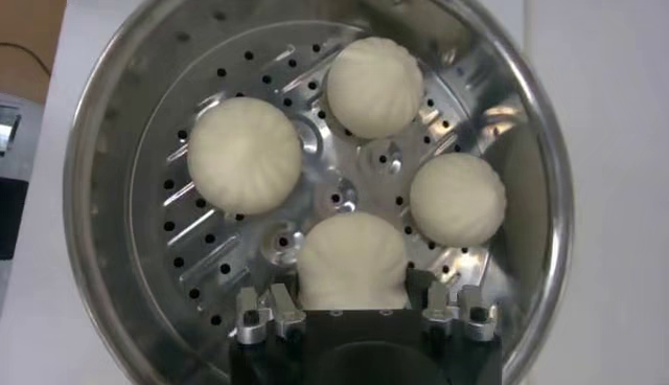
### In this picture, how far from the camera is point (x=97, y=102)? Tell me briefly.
16.5 cm, roughly.

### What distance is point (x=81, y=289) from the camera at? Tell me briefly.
15.0 cm from the camera.

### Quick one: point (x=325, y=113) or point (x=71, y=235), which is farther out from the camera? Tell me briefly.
Looks like point (x=325, y=113).

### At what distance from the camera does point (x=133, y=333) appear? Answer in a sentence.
It's 19.4 cm away.

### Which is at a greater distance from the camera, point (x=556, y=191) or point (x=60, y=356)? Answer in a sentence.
Point (x=60, y=356) is the more distant one.

